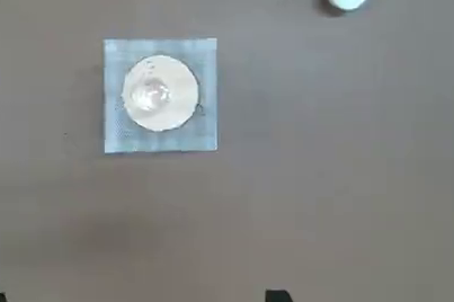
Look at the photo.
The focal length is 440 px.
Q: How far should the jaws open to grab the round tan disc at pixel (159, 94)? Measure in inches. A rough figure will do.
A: 3
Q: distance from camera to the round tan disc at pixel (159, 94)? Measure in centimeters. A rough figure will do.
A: 48
